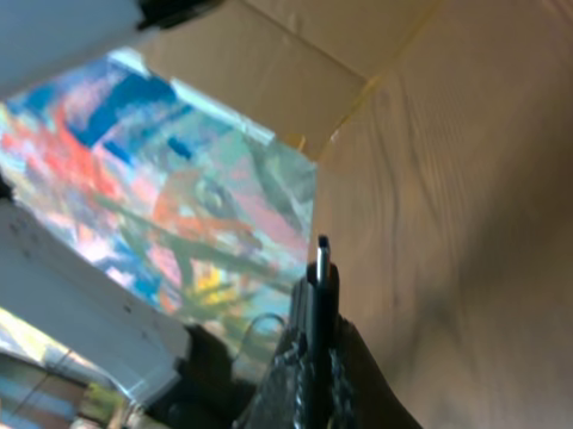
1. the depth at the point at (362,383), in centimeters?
6.6
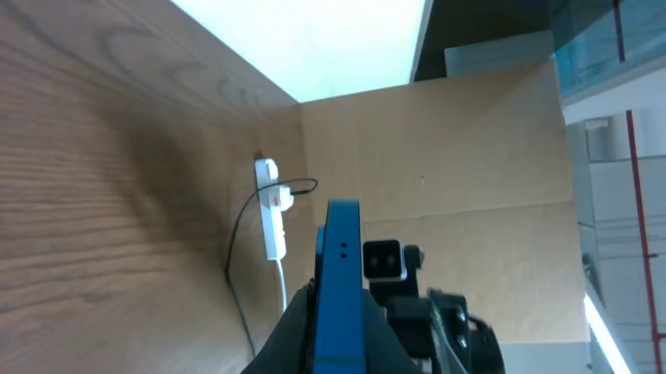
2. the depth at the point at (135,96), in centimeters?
37.3
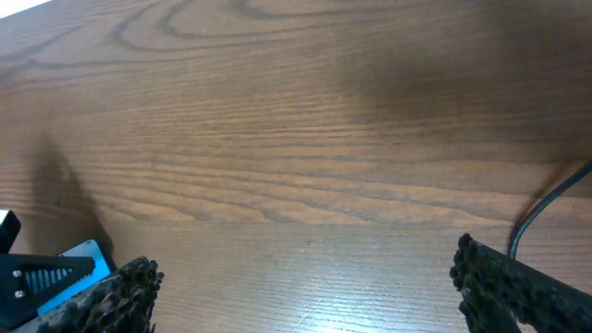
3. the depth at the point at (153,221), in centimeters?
33.9
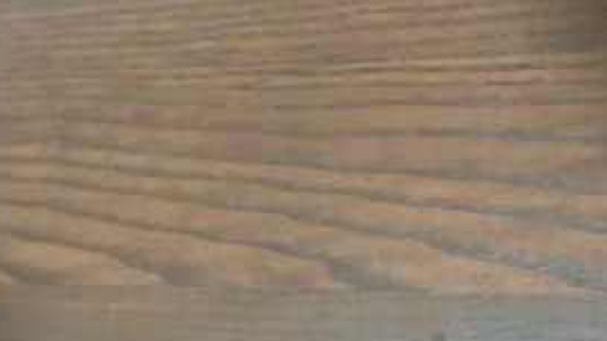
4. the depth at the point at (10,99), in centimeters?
39.4
